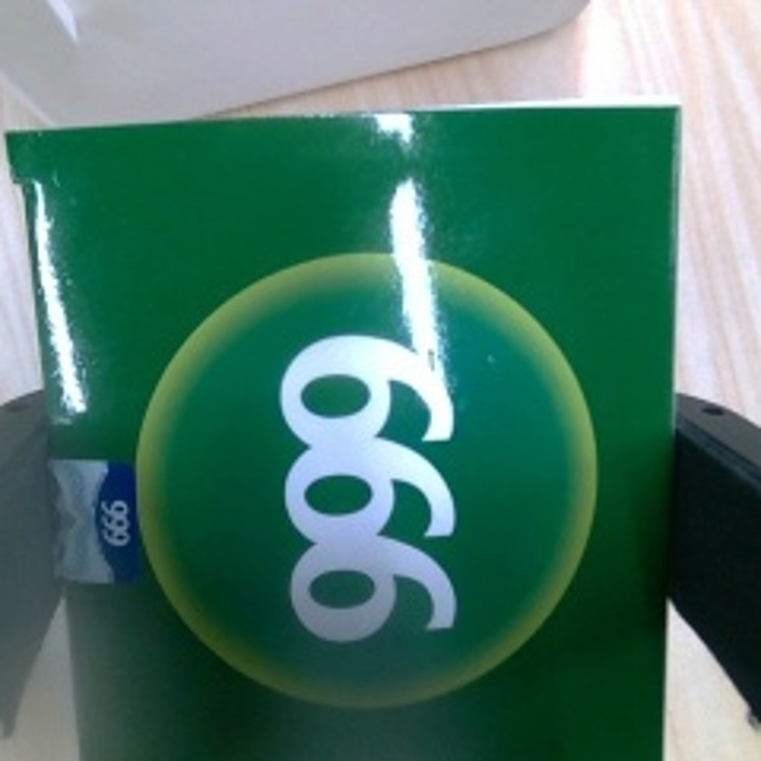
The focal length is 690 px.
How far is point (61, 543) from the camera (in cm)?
8.5
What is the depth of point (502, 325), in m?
0.077
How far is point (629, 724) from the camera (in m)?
0.085
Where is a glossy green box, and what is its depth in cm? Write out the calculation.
Position in the image: (353, 293)
Endpoints: (52, 432), (670, 432)
Size in pixels = 670 − 52 = 618 px
True size ≈ 7.3 cm
Distance from the camera = focal length × true size ÷ size in pixels = 690 × 7.3 ÷ 618 = 8.2 cm
